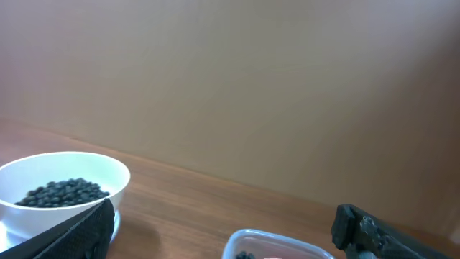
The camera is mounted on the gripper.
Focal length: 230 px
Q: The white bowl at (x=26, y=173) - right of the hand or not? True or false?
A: false
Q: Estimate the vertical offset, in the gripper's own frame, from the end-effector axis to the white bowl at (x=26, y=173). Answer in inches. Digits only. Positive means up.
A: -5.3
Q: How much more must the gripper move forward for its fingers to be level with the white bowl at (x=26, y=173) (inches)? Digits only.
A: 8.5
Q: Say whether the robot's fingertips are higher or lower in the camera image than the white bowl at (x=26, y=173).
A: lower
